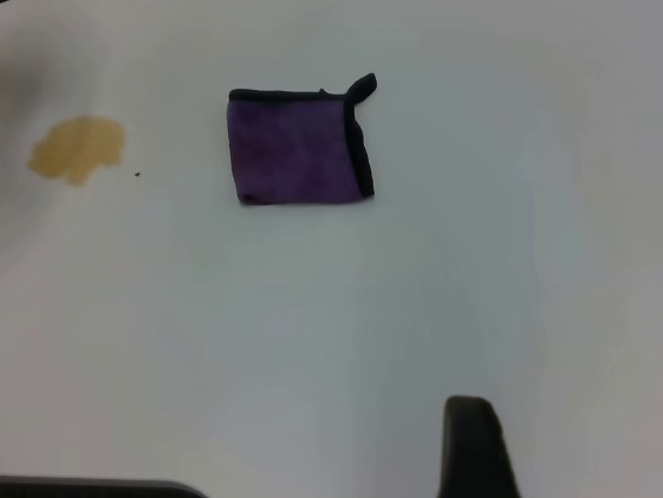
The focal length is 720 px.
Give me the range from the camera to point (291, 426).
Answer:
I'd say 483 mm.
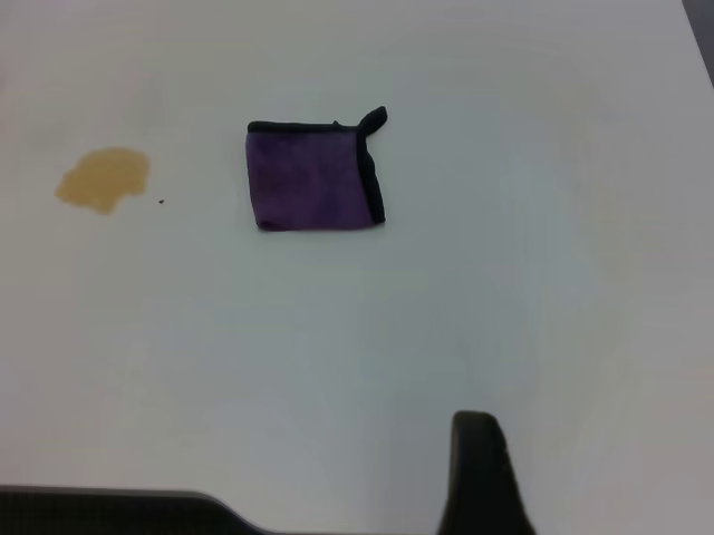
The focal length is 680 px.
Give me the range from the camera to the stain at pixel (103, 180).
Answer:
I'd say 605 mm.
